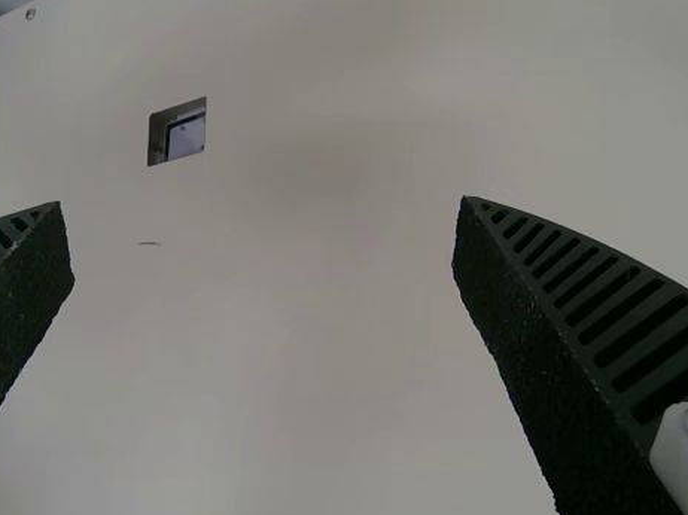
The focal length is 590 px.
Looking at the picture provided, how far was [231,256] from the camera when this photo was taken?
43.5 centimetres

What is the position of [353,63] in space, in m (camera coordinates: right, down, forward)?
(0.007, -0.144, 0.427)

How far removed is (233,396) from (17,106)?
413 mm

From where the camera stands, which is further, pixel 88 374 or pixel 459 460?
pixel 88 374

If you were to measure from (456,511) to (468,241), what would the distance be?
269 mm

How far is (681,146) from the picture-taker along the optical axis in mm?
332

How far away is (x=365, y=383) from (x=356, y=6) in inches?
10.89

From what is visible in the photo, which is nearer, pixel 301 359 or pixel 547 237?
pixel 547 237

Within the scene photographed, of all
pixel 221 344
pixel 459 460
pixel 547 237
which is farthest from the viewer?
pixel 221 344

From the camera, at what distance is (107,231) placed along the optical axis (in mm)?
494

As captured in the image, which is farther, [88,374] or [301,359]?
[88,374]

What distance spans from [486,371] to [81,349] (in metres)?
0.329

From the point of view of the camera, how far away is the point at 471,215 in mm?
115

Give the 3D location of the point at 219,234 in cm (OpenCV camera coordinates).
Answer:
(-9.6, -1.8, 44.4)

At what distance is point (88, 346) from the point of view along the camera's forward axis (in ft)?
1.557

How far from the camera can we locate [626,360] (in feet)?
0.254

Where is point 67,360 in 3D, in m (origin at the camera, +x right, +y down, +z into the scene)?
(-0.233, 0.088, 0.481)

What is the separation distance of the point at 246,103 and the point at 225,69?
0.043 metres

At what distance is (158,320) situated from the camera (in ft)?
1.478

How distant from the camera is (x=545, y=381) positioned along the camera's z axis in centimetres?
8.9

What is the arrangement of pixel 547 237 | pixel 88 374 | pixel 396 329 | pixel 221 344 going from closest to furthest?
pixel 547 237 → pixel 396 329 → pixel 221 344 → pixel 88 374

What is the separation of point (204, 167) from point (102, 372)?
0.186 m

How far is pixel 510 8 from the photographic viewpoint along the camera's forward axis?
387 millimetres
